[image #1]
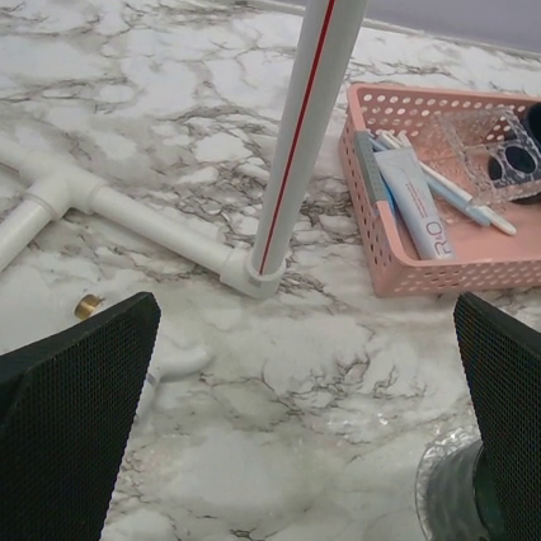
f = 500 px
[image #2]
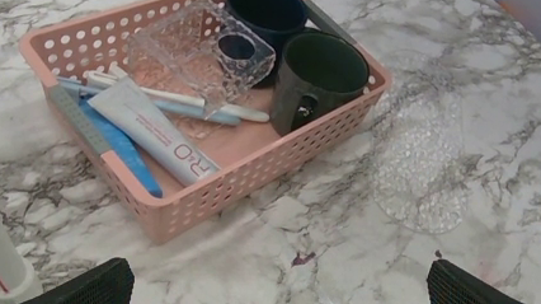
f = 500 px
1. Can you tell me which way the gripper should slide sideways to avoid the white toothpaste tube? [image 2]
right
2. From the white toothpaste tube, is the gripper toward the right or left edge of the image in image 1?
left
